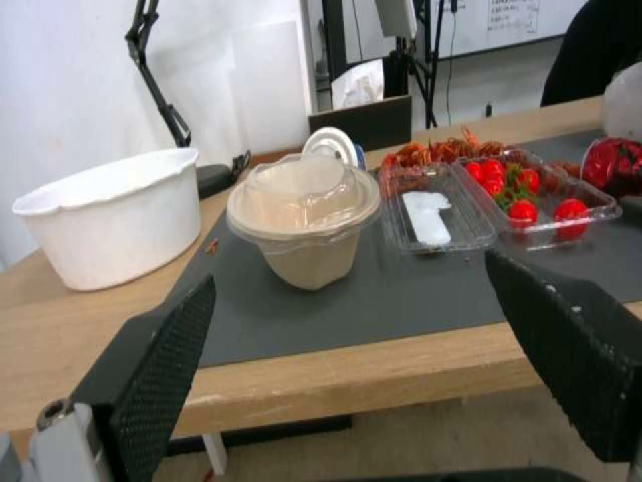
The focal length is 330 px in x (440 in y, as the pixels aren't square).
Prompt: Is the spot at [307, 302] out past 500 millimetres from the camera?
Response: nope

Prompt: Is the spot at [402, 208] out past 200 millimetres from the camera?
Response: yep

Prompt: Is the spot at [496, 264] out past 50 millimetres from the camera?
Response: yep

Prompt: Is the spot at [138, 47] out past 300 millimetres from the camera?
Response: yep

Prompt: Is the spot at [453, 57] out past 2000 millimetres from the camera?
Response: yep

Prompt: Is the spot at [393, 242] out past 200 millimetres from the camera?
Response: yep

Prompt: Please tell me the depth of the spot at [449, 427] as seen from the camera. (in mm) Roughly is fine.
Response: 1069

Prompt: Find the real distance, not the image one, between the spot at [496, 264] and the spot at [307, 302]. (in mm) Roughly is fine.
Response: 223

